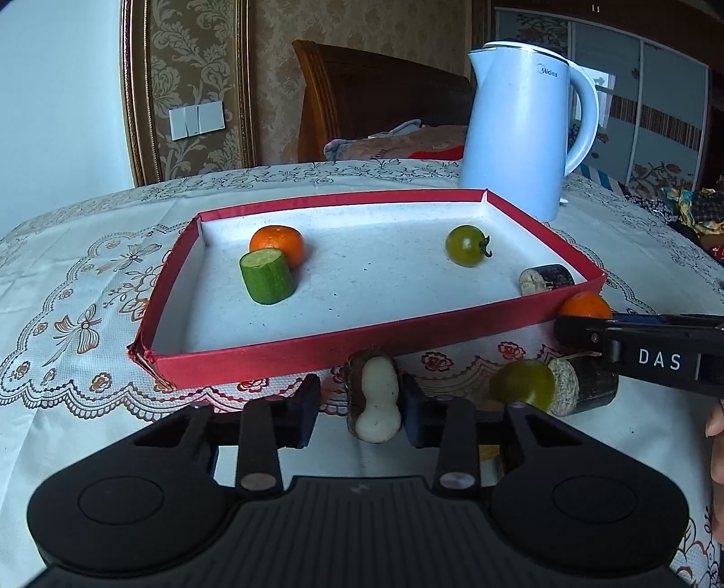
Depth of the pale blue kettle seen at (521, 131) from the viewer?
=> It's 34.5 cm away.
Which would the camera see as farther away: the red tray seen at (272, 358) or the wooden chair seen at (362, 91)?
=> The farther one is the wooden chair.
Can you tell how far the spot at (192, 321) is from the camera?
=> Around 21.6 cm.
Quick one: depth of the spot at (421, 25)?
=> The camera is 151.4 cm from the spot at (421, 25).
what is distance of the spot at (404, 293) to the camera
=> About 24.8 cm.
